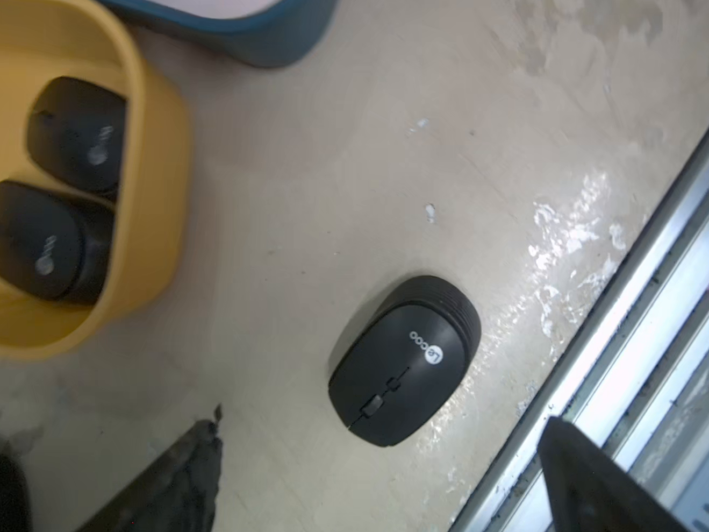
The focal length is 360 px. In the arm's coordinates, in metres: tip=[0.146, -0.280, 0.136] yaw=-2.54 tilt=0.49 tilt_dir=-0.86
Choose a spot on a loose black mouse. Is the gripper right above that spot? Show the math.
Loose black mouse: at (406, 364)
Spot straight below the gripper: (400, 339)
Offset right in the picture ≈ 0.003 m
Offset up in the picture ≈ -0.013 m
Picture right, in the arm's axes = (cos(yaw), sin(yaw)) = (cos(-2.54), sin(-2.54)) = (-0.824, -0.566)
Picture up, in the arm's axes = (-sin(yaw), cos(yaw)) = (0.566, -0.824)
Move = offset right × picture right + offset up × picture up = 0.003 × (-0.824, -0.566) + (-0.013) × (0.566, -0.824) = (-0.010, 0.009) m
New position = tip + move = (0.146, -0.280) + (-0.010, 0.009) = (0.136, -0.271) m
Distance to move = √((-0.010)² + 0.009²) = 0.013 m
Lined up (within 0.02 m)? 0.013 < 0.02, so yes
